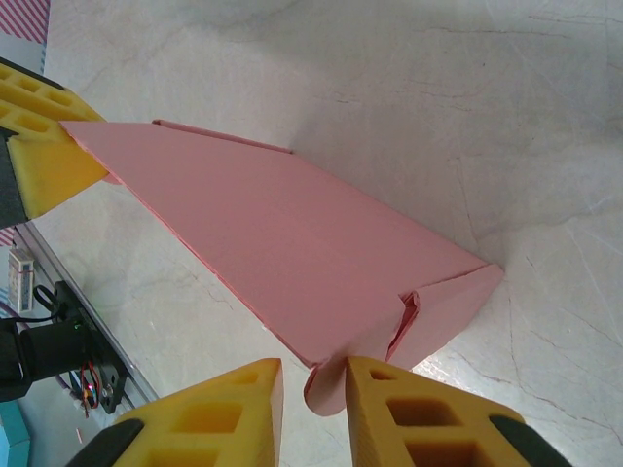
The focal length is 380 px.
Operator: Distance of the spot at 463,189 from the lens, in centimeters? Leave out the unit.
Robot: 19.3
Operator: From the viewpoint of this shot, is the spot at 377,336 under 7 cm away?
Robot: Nope.
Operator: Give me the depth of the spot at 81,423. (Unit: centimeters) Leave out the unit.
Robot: 52.4
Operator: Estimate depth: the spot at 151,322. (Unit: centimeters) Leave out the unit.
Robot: 39.3
